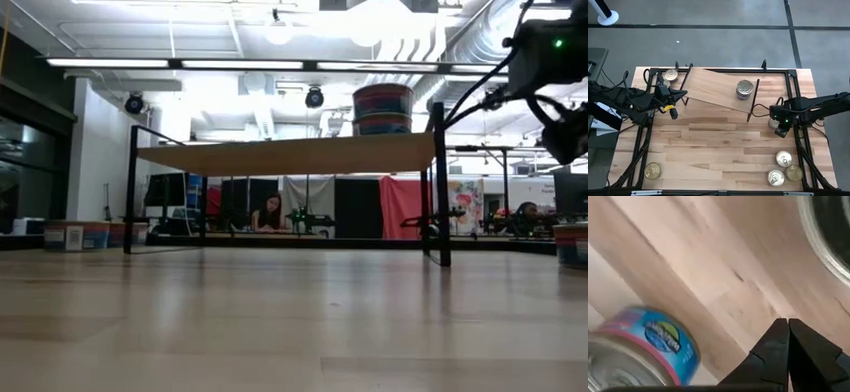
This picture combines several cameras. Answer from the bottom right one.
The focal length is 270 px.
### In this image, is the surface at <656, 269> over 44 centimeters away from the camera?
no

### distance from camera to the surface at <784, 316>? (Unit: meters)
0.169 meters

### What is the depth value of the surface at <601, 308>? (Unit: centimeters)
23.9 centimeters

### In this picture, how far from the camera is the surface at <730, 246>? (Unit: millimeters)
158 millimeters

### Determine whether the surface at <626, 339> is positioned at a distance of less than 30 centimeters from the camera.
yes

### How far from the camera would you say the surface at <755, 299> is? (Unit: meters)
0.171 meters

